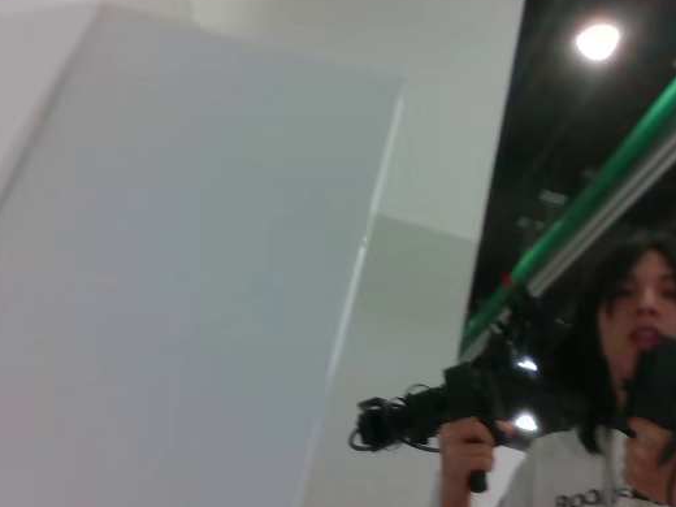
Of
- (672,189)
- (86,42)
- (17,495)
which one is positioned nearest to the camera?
(17,495)

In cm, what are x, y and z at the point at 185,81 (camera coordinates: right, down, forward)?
(-16.3, -18.4, 85.2)

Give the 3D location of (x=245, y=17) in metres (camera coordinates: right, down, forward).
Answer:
(-0.206, -0.525, 1.775)

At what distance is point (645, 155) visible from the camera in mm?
2930

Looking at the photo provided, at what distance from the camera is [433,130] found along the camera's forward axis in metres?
1.768

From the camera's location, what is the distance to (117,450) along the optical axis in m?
0.711

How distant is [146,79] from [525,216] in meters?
3.480

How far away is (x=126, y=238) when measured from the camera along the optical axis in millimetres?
781

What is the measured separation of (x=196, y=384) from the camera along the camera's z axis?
0.741m

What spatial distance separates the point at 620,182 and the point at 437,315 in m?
1.752

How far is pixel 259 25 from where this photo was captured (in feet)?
5.887

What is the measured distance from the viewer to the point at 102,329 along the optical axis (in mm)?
747

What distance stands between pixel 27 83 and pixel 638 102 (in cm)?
322.9

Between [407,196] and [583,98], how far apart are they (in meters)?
2.237

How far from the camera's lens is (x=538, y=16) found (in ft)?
11.130

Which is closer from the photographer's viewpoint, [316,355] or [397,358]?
[316,355]

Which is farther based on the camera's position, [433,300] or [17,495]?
[433,300]

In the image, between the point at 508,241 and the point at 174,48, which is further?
the point at 508,241

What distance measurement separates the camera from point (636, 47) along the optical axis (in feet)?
10.861

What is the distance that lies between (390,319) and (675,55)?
2.314 metres

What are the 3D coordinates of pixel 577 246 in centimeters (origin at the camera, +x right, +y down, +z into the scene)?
(102.6, -3.1, 337.6)

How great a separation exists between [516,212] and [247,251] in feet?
11.735

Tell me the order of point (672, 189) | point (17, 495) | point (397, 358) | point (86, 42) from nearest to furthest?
1. point (17, 495)
2. point (86, 42)
3. point (397, 358)
4. point (672, 189)
